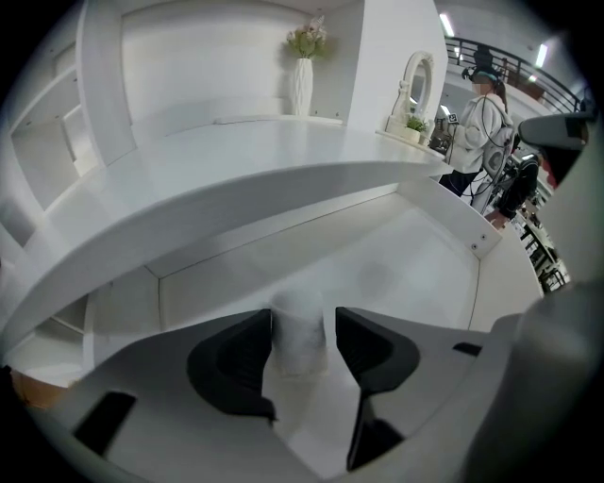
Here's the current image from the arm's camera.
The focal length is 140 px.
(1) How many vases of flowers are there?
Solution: There is one vase of flowers.
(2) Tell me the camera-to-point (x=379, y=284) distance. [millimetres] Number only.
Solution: 159
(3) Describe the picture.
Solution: A gripper reaches into an open white drawer toward a pale object, with a flower vase and a mirror above and a person wearing a headset in the background.
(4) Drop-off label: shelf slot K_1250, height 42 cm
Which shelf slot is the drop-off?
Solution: The drop-off is shelf slot K_1250.
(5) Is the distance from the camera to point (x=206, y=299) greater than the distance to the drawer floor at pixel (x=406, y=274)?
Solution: nope
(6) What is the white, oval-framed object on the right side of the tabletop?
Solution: It is a small vanity mirror.
